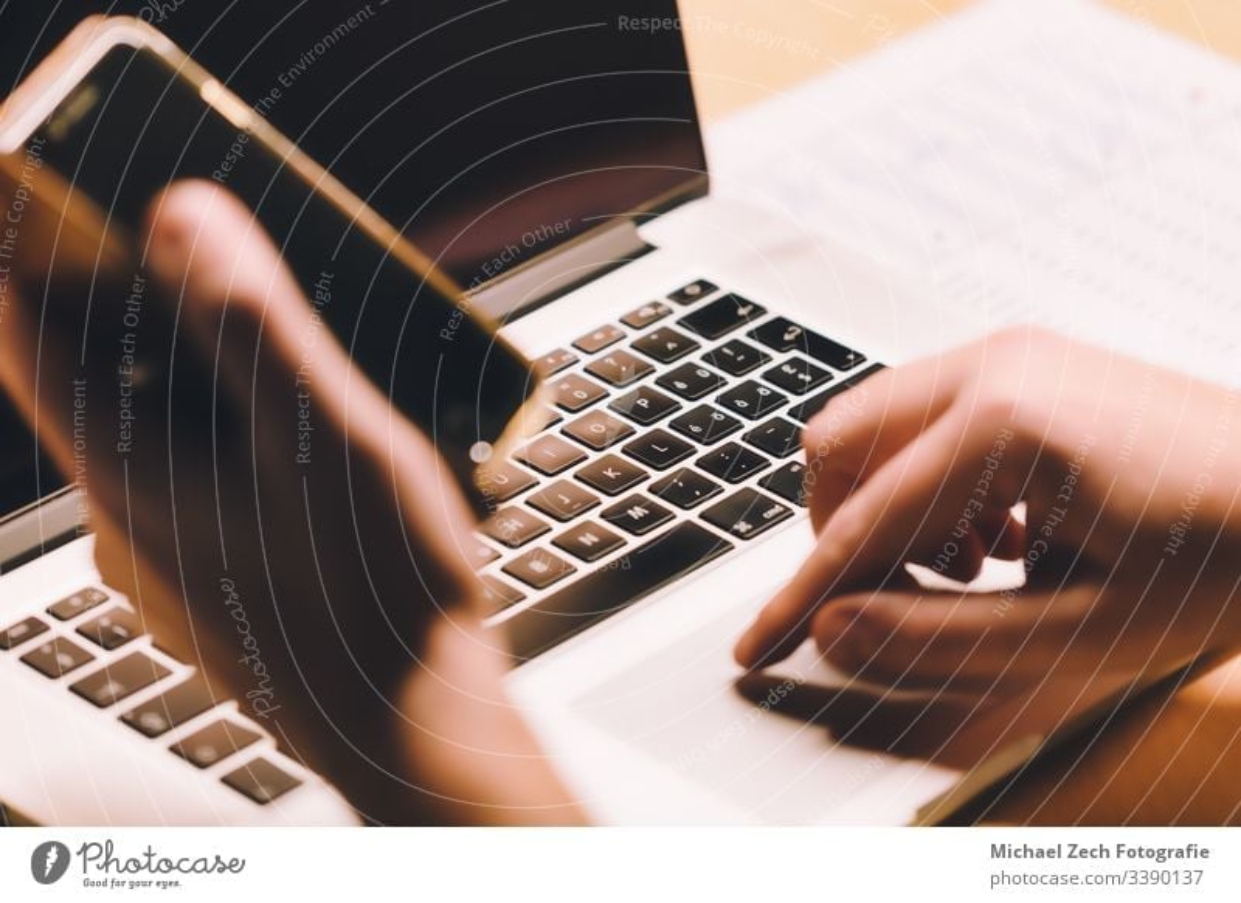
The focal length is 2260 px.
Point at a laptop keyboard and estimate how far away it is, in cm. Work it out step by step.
Pixel: (653, 456)
Opposite edges: (489, 621), (796, 323)
Apparent size = sqrt((796 - 489)^2 + (621 - 323)^2) = 428 px
Real size ≈ 11.6 cm
Depth = focal length * real size / apparent size = 2260 * 11.6 / 428 = 61.3 cm
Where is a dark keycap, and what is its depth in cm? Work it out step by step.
Pixel: (613, 588)
Opposite edges: (512, 643), (715, 536)
Apparent size = sqrt((715 - 512)^2 + (643 - 536)^2) = 229 px
Real size ≈ 6.1 cm
Depth = focal length * real size / apparent size = 2260 * 6.1 / 229 = 60.2 cm
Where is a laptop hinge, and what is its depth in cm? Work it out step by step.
Pixel: (560, 272)
Opposite edges: (475, 312), (638, 235)
Apparent size = sqrt((638 - 475)^2 + (312 - 235)^2) = 180 px
Real size ≈ 5.2 cm
Depth = focal length * real size / apparent size = 2260 * 5.2 / 180 = 65.3 cm
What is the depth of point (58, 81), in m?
0.60
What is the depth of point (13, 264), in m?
0.62
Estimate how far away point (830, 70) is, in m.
0.67
